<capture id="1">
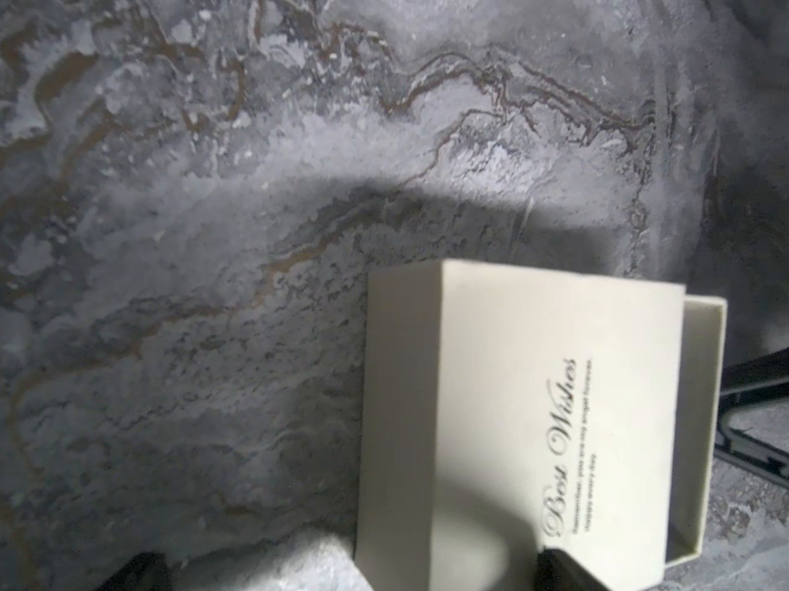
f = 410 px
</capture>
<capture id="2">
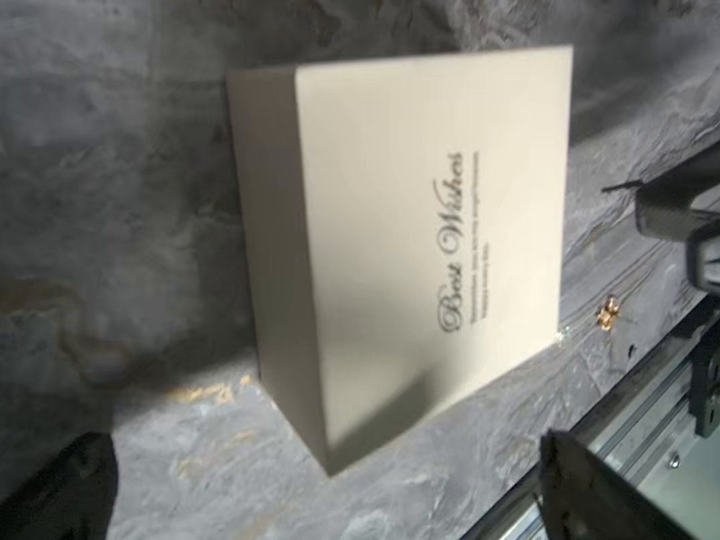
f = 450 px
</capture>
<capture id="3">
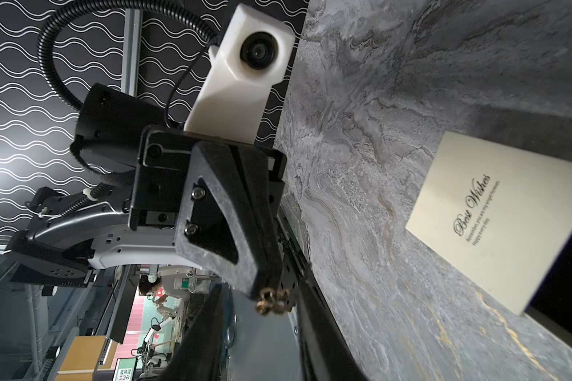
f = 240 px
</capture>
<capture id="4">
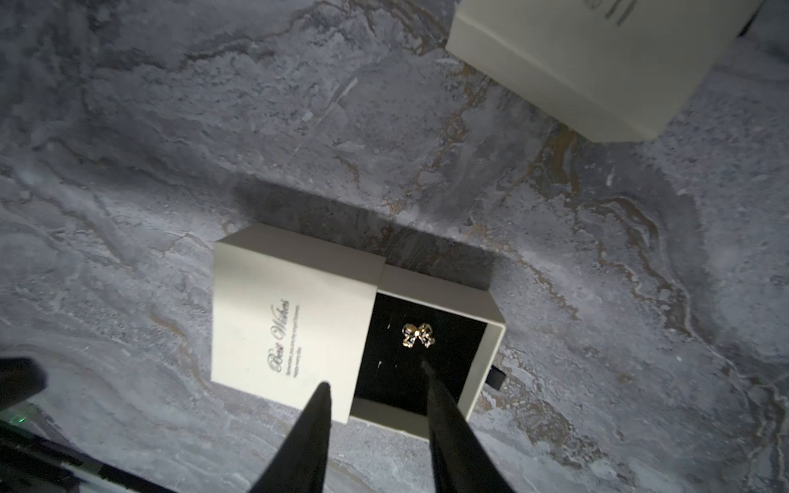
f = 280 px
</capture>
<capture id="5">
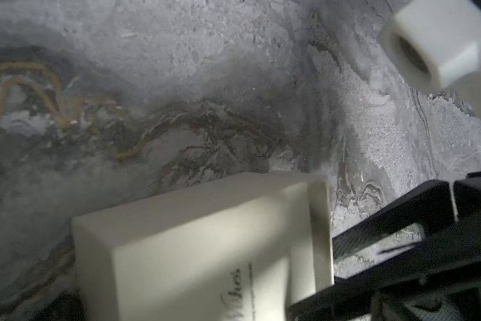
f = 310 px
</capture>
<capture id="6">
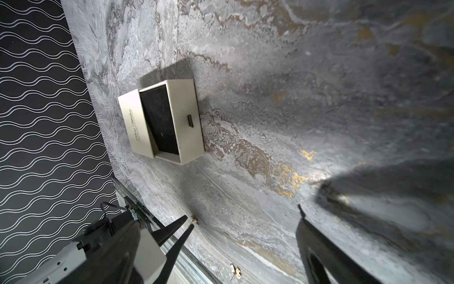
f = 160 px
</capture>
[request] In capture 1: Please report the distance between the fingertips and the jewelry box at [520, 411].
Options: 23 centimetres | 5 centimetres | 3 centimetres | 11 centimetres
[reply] 5 centimetres
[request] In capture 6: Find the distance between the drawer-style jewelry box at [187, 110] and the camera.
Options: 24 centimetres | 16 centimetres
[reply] 16 centimetres
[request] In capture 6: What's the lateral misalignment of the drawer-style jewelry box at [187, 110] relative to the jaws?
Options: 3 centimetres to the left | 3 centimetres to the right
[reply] 3 centimetres to the left
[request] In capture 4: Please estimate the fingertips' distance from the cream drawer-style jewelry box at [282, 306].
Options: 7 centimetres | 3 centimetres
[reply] 7 centimetres
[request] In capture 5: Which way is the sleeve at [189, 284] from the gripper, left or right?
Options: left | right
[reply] left
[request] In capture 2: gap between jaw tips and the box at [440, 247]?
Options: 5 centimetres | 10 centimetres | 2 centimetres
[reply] 5 centimetres
